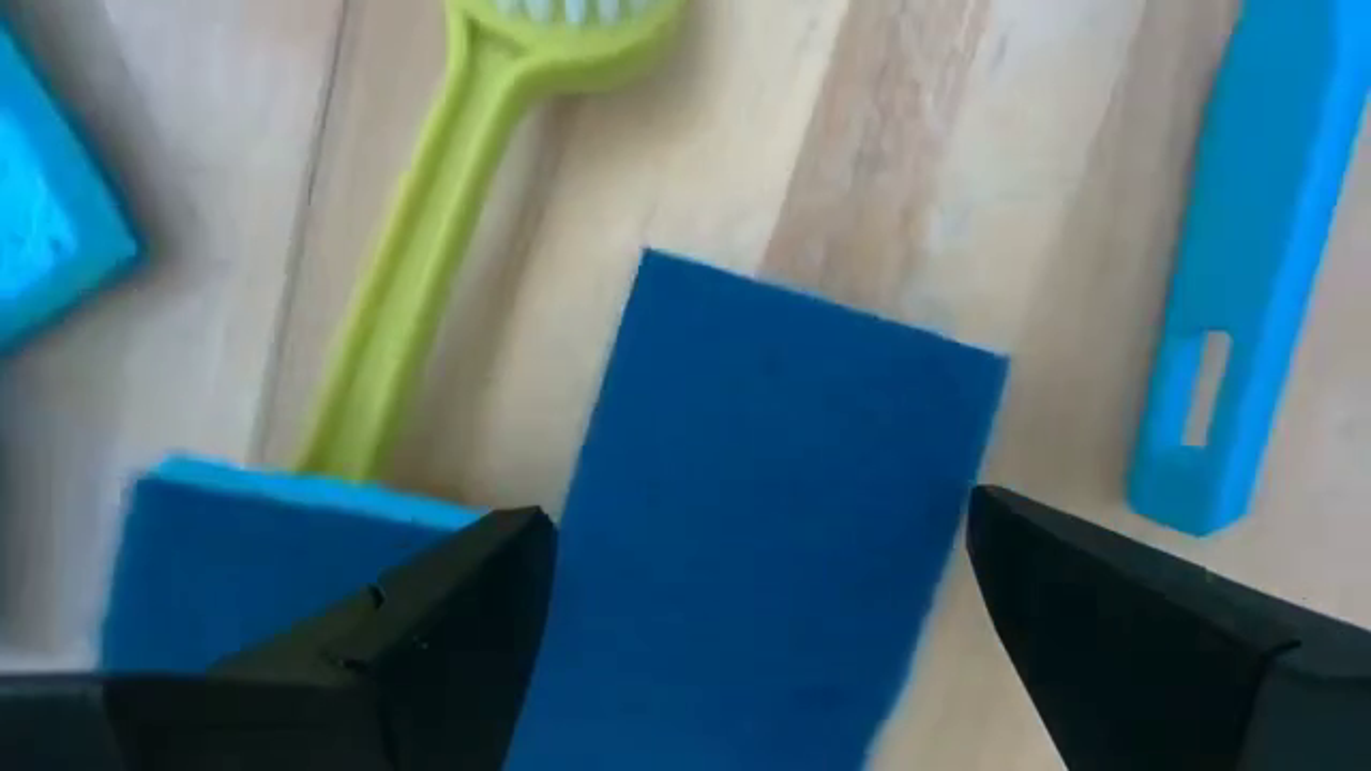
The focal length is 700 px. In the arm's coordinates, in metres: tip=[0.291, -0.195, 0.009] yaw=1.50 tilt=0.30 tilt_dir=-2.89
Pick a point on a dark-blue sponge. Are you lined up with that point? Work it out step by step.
Dark-blue sponge: at (774, 515)
Going straight down, the gripper lands at: (755, 514)
Error right in the image: about 0.003 m
Error up in the image: about 0.000 m
Image right, in the arm's axes = (cos(yaw), sin(yaw)) = (cos(1.50), sin(1.50)) = (0.071, 0.997)
Image up, in the arm's axes = (-sin(yaw), cos(yaw)) = (-0.997, 0.071)
Move = error right * image right + error up * image up = 0.003 * (0.071, 0.997) + 0.000 * (-0.997, 0.071) = (0.000, 0.003) m
Goal = tip + move = (0.291, -0.195) + (0.000, 0.003) = (0.291, -0.192) m
Distance to move = sqrt(0.000^2 + 0.003^2) = 0.003 m
Lined up (within 0.02 m)? 0.003 < 0.02, so yes
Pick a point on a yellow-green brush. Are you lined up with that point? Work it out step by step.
Yellow-green brush: at (429, 255)
Going straight down, the gripper lands at: (755, 514)
Error right in the image: about -0.058 m
Error up in the image: about 0.043 m
Image right, in the arm's axes = (cos(yaw), sin(yaw)) = (cos(1.50), sin(1.50)) = (0.071, 0.997)
Image up, in the arm's axes = (-sin(yaw), cos(yaw)) = (-0.997, 0.071)
Move = error right * image right + error up * image up = -0.058 * (0.071, 0.997) + 0.043 * (-0.997, 0.071) = (-0.047, -0.055) m
Goal = tip + move = (0.291, -0.195) + (-0.047, -0.055) = (0.244, -0.250) m
Distance to move = sqrt((-0.047)^2 + (-0.055)^2) = 0.072 m
Lined up (within 0.02 m)? 0.072 >= 0.02, so no
